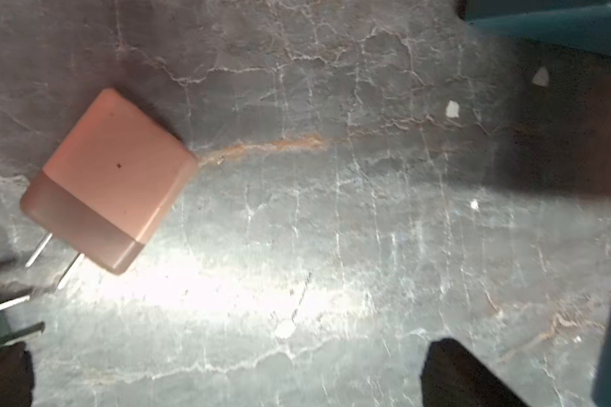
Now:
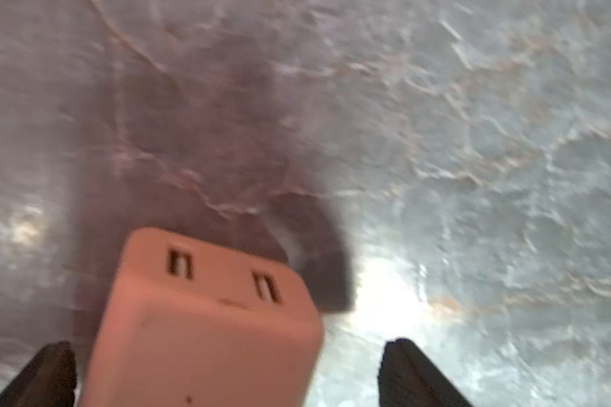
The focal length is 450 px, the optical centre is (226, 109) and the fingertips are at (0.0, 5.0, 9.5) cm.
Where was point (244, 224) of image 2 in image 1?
[193, 90]
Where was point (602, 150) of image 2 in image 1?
[390, 42]
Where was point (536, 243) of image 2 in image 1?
[361, 98]
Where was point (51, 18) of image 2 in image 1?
out of view
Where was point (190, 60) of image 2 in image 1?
out of view
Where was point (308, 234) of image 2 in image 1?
[231, 95]
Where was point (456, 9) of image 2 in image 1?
out of view
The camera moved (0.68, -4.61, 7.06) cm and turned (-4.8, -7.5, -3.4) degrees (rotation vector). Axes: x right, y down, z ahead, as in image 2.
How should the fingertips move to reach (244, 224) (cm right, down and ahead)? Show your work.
Same point in image 1: (193, 90)
Lens distortion: small
Without the rotation = (193, 90) rotated by (4.8, 7.5, 3.4) degrees = (254, 52)
Disparity in y = 52 - 224 = -172 px
Pixels from centre = 52 - 109 = -57 px
Depth = (focal length × move down - pixels from centre × move ahead) / disparity = (450 × (-4.61) - (-57) × 7.06) / (-172) = (-2074.5 - (-402.42)) / (-172) = -1672.08 / (-172) = 9.7 cm
Right of the camera ≈ 0.4 cm
Down from the camera ≈ 2.3 cm
From the fingertips = (right, down, depth) - fingertips = (0.4, 2.3, 9.7) - (0.0, 5.0, 9.5) = (0.4, -2.7, 0.2) cm
Between the fingers? no
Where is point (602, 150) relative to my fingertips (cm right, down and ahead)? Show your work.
Same point in image 1: (390, 42)
Lens distortion: small
Without the rotation = (390, 42) rotated by (4.8, 7.5, 3.4) degrees = (469, 10)
Disparity in y = 10 - 150 = -140 px
Pixels from centre = 10 - 109 = -99 px
Depth = (focal length × move down - pixels from centre × move ahead) / disparity = (450 × (-4.61) - (-99) × 7.06) / (-140) = (-2074.5 - (-698.94)) / (-140) = -1375.56 / (-140) = 9.8 cm
Right of the camera = (x - centre x) × depth / focal length = (602 - 226) × 9.8 / 450 = 8.2 cm
Down from the camera = (y - centre y) × depth / focal length = (150 - 109) × 9.8 / 450 = 0.9 cm
From the fingertips = (right, down, depth) - fingertips = (8.2, 0.9, 9.8) - (0.0, 5.0, 9.5) = (8.2, -4.1, 0.3) cm
Between the fingers? no
